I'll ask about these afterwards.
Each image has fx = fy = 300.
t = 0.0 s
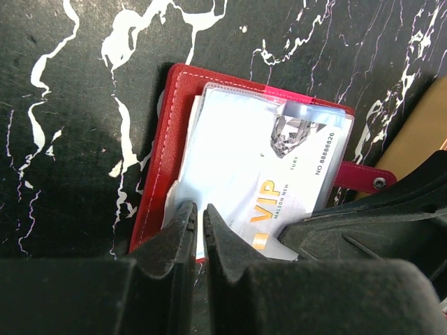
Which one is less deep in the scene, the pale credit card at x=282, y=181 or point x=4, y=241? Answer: point x=4, y=241
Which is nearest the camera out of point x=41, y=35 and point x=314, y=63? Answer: point x=41, y=35
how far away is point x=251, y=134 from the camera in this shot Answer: 14.9 centimetres
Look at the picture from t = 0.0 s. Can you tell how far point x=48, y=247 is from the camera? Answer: 11.3 centimetres
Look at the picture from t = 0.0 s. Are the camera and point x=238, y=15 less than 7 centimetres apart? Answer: no
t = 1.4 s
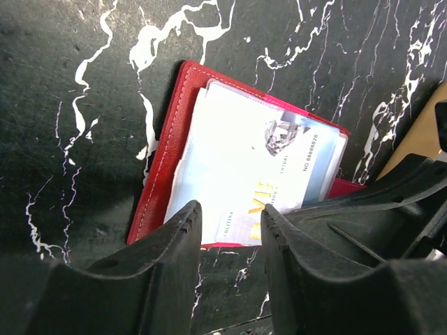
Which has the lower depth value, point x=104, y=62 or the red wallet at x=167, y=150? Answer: point x=104, y=62
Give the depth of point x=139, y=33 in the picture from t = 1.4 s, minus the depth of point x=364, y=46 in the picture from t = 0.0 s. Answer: -7.3 centimetres
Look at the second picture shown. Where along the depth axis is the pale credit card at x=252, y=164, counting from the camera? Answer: 18.5 centimetres
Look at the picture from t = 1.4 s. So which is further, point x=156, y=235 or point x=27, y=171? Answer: point x=27, y=171
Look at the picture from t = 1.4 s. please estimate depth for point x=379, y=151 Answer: 28.7 centimetres
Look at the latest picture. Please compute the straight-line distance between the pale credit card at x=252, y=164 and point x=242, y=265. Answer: 8.6 centimetres
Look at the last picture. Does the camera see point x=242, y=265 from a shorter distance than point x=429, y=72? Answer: yes
